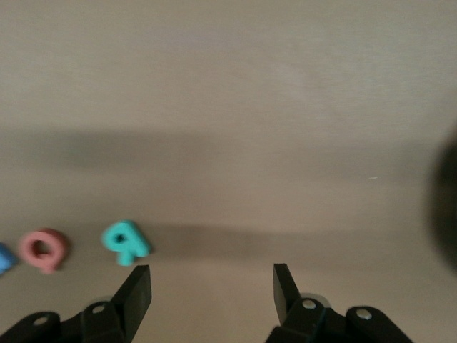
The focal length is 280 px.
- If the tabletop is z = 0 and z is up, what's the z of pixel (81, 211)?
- 0.0 centimetres
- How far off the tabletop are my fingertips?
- 6.8 centimetres
